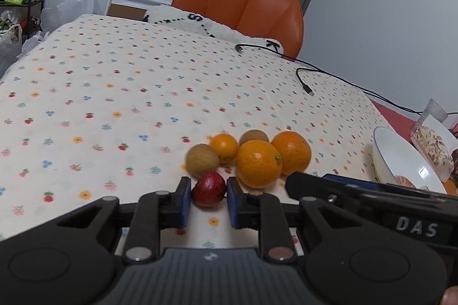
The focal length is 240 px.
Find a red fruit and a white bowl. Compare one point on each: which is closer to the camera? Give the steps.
Red fruit: at (208, 193), depth ~ 14.6 cm
White bowl: at (394, 156), depth ~ 31.5 cm
Depths: 14.6 < 31.5
Closer to the camera: red fruit
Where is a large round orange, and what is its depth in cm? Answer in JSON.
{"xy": [258, 162], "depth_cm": 17.4}
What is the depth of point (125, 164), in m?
0.170
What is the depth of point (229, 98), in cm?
29.4
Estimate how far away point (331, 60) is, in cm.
131.3
